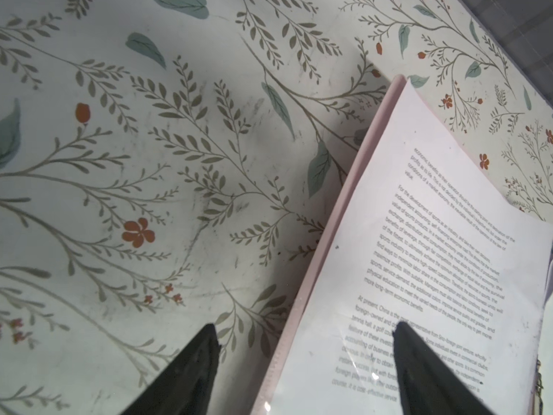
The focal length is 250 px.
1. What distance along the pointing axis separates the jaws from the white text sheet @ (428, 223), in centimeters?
Something like 9.2 cm.
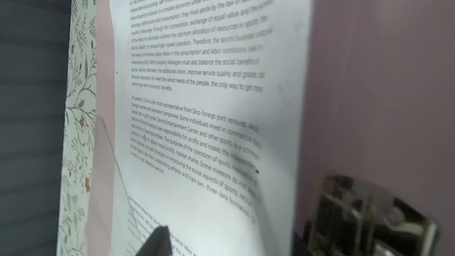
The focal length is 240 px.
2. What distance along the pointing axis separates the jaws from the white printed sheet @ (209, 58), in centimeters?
Something like 6.5 cm.
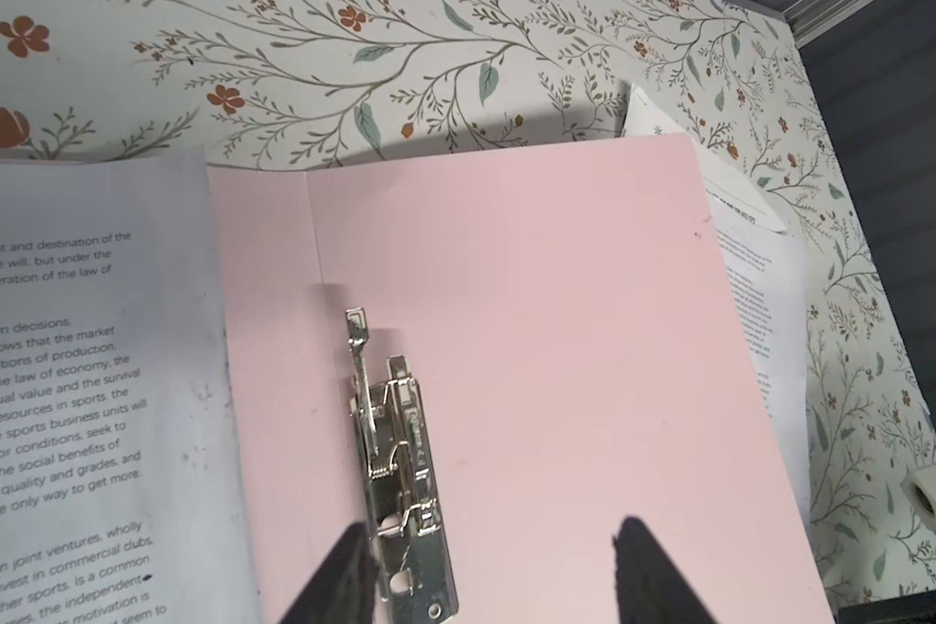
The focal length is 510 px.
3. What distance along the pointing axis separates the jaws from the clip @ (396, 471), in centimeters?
Something like 10.0 cm.
